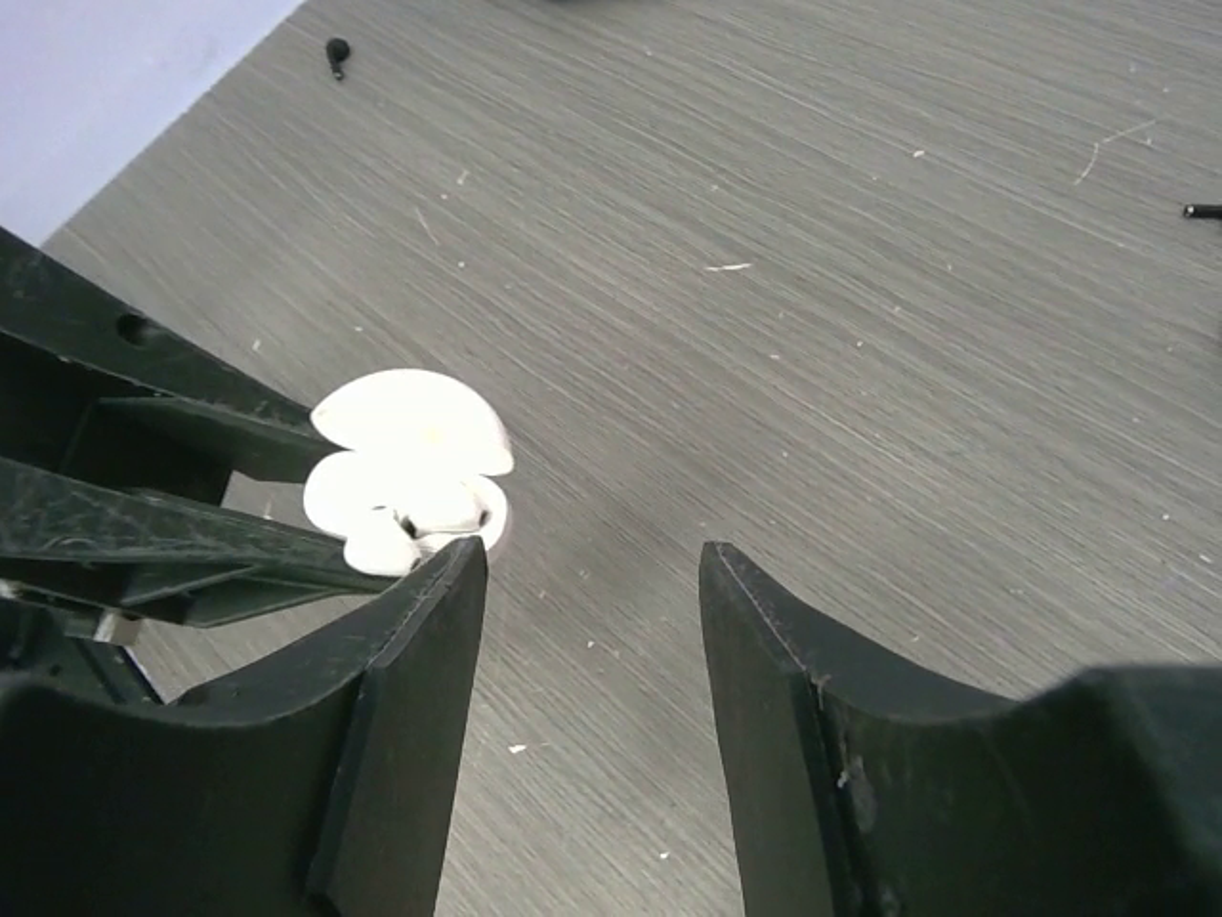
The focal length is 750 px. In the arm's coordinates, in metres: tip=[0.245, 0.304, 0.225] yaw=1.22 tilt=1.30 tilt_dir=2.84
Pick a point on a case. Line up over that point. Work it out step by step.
Case: at (407, 474)
Spot straight below the gripper: (691, 694)
Error right in the image ≈ -0.045 m
Error up in the image ≈ 0.024 m
Image right, in the arm's axes = (cos(yaw), sin(yaw)) = (cos(1.22), sin(1.22)) = (0.344, 0.939)
Image up, in the arm's axes = (-sin(yaw), cos(yaw)) = (-0.939, 0.344)
Move = error right × image right + error up × image up = -0.045 × (0.344, 0.939) + 0.024 × (-0.939, 0.344) = (-0.038, -0.034) m
Goal = tip + move = (0.245, 0.304) + (-0.038, -0.034) = (0.207, 0.270) m
Distance to move = √((-0.038)² + (-0.034)²) = 0.051 m
Already lined up (within 0.02 m)? 0.051 ≥ 0.02, so no
